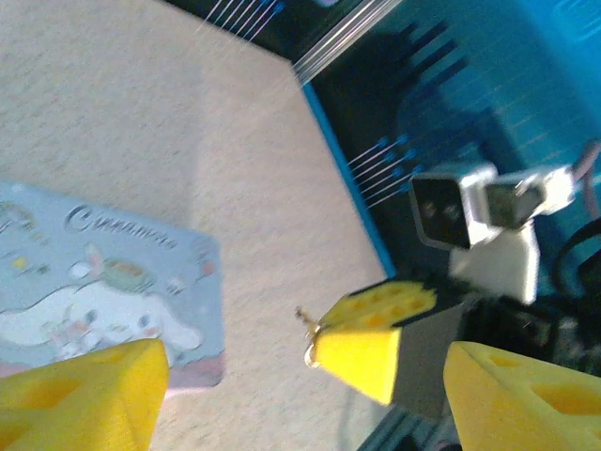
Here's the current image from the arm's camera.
Input: The spot at pixel (x=112, y=322) from the spot at pixel (x=96, y=246), distance?
A) 27 mm
B) 54 mm
C) 14 mm
Output: B
Input: Could you tell me how far apart the spot at pixel (x=250, y=82) and the spot at pixel (x=509, y=322) really are?
A) 335 mm
B) 605 mm
C) 1975 mm
D) 1093 mm
Output: B
Input: Looking at this photo, is the spot at pixel (x=250, y=82) or the spot at pixel (x=509, y=322) farther from where the picture was taken?
A) the spot at pixel (x=509, y=322)
B) the spot at pixel (x=250, y=82)
Output: B
Input: Estimate the camera's range to the spot at pixel (x=96, y=246).
A) 461 mm
B) 252 mm
Output: B
